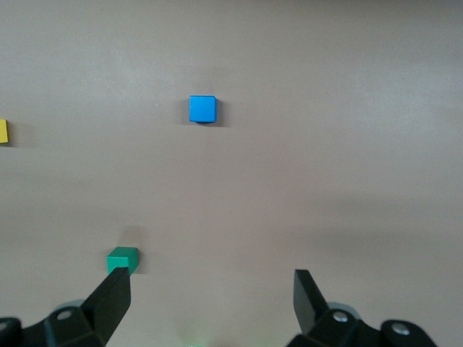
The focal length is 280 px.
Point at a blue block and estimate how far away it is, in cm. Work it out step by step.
Location: (203, 105)
Opposite edges: (189, 109), (216, 109)
Span in the image = 216 - 189 = 27 px
Physical span ≈ 5.1 cm
Depth = focal length · physical span / span in the image = 280 · 5.1 / 27 = 52.9 cm
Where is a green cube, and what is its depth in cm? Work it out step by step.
Location: (124, 256)
Opposite edges: (107, 260), (137, 260)
Span in the image = 137 - 107 = 30 px
Physical span ≈ 6.5 cm
Depth = focal length · physical span / span in the image = 280 · 6.5 / 30 = 60.7 cm
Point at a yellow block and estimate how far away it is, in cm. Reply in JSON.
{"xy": [3, 134], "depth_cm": 60.2}
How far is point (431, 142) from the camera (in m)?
0.579
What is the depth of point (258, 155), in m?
0.600
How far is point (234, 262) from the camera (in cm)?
64.9
